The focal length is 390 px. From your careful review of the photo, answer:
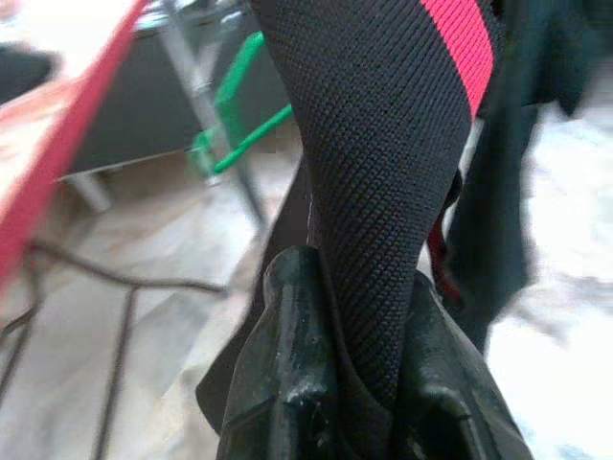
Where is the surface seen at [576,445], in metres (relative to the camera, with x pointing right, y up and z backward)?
(0.468, -0.380, -0.680)

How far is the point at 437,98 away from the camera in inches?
2.41

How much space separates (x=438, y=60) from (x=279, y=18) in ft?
0.087

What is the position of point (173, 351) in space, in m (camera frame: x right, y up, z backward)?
(-0.317, -0.284, -0.899)

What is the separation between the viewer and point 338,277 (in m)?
0.060

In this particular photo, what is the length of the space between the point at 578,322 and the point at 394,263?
38.22 inches

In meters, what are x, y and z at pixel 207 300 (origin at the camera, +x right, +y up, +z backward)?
(-0.260, -0.180, -0.980)

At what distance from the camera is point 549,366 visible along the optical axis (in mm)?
776

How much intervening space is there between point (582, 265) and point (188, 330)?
0.947 metres

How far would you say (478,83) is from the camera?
0.067 m

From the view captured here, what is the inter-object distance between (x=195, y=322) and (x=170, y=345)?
0.075 metres

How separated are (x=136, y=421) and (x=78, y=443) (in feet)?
0.400

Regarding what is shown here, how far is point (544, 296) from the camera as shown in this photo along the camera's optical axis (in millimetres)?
872

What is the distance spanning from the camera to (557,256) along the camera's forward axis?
93.1 centimetres

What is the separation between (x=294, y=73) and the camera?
0.204 feet

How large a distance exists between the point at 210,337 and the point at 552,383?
726mm

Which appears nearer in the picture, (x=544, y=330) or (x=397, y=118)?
(x=397, y=118)

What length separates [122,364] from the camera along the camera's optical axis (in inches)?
35.10

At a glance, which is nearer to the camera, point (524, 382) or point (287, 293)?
point (287, 293)

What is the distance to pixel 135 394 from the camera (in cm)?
84.4

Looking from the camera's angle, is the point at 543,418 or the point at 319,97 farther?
the point at 543,418
